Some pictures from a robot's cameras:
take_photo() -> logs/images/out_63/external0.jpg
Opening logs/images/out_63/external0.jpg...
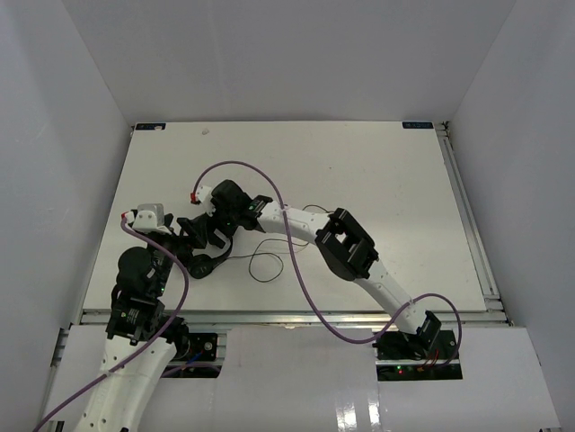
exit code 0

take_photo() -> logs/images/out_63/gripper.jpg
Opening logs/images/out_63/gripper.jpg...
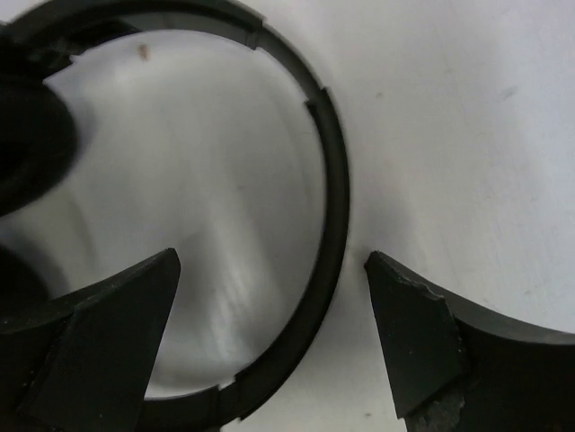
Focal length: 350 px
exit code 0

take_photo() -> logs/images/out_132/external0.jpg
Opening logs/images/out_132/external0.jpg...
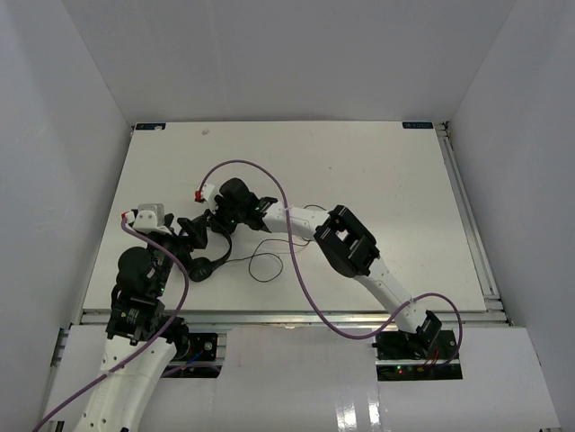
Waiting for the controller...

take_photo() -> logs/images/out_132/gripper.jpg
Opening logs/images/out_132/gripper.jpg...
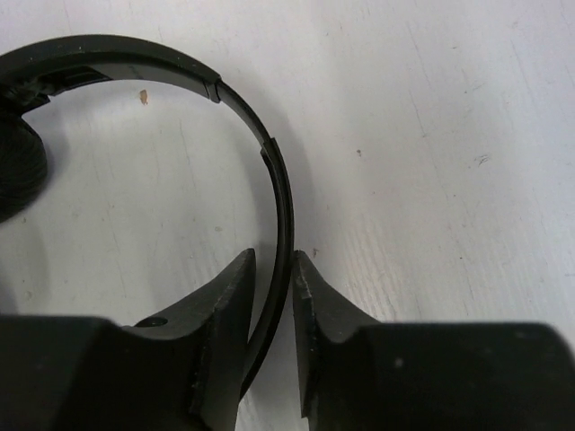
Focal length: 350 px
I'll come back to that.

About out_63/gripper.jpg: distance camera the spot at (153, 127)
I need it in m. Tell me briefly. The spot at (153, 127) sits about 0.151 metres away.
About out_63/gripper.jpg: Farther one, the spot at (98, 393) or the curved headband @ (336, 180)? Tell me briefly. The curved headband @ (336, 180) is the farther one.
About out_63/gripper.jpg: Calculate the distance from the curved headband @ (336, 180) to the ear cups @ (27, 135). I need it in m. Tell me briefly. Just about 0.119 metres.
